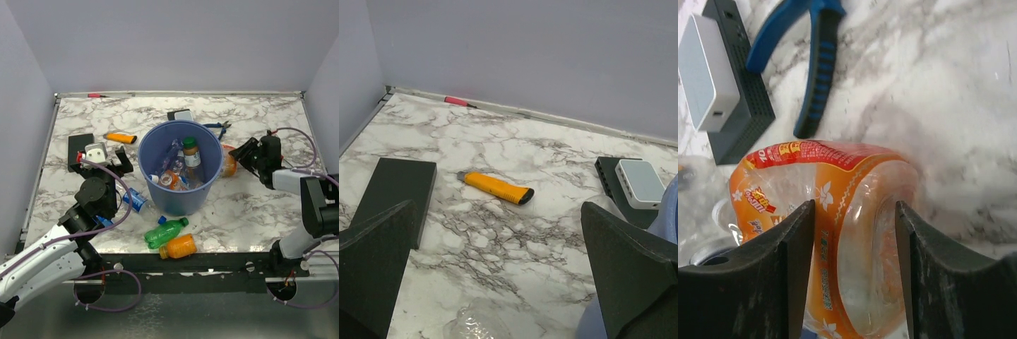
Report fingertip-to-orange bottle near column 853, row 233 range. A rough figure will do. 2 cm
